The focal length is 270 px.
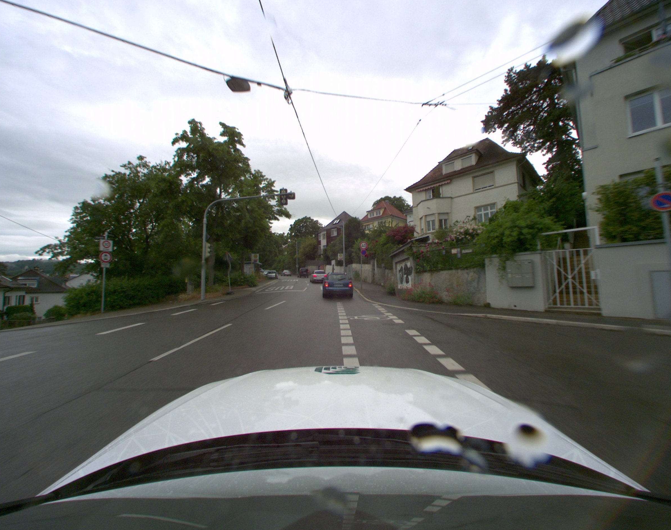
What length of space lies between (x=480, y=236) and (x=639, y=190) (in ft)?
13.9

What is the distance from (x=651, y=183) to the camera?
7.26 meters

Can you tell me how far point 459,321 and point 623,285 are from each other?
4619mm

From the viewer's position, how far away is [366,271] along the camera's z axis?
2891 centimetres

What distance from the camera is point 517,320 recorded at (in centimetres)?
757

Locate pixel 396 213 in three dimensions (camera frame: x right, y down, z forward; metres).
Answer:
(12.64, -10.59, 56.44)

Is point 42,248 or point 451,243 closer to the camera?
point 451,243

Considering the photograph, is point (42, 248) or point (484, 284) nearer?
point (484, 284)

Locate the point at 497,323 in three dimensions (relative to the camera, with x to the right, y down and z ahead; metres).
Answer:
(4.29, 1.54, 7.25)

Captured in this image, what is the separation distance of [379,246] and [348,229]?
56.3 feet

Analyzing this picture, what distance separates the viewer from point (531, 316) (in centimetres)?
768

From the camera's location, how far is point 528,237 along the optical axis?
9.12 meters

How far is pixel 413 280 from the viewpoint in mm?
14140

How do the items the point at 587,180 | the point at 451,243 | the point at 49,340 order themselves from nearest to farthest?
the point at 49,340 → the point at 587,180 → the point at 451,243

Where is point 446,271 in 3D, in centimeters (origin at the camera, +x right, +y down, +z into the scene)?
(478, 28, 1171)

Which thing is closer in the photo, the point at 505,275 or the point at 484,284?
the point at 505,275

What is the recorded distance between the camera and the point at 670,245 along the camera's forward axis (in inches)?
276

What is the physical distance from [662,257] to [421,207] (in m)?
22.2

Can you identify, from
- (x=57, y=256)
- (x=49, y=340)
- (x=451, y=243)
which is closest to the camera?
(x=49, y=340)

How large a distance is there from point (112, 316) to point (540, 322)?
50.5ft

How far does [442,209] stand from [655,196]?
2115 cm

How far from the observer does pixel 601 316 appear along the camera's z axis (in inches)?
298

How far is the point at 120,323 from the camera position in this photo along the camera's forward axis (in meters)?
9.10
